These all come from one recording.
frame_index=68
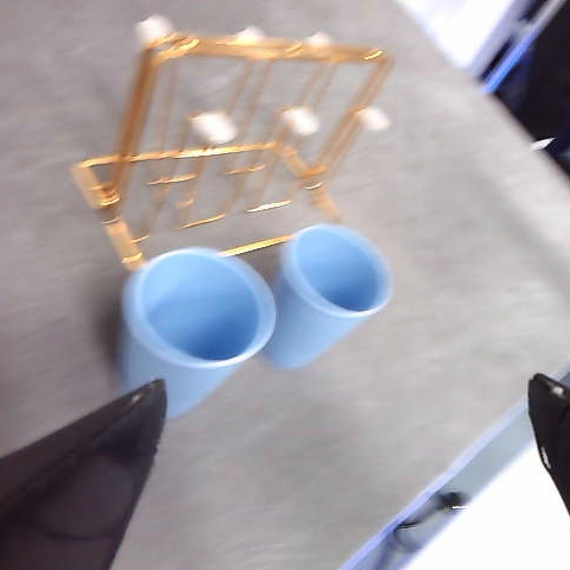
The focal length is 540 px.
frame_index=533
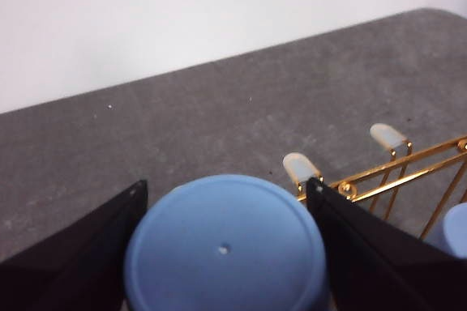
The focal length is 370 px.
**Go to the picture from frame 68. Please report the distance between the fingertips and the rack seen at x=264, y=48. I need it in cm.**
33.9 centimetres

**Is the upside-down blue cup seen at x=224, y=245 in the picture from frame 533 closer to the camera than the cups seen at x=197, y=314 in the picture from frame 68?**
yes

